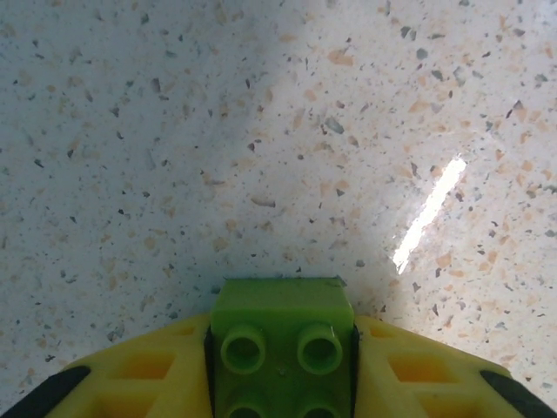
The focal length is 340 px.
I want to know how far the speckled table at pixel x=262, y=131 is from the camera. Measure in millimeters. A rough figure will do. ~86 mm
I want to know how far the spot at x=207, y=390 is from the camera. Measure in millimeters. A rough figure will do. ~75 mm
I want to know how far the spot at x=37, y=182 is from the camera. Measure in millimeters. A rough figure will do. ~89 mm
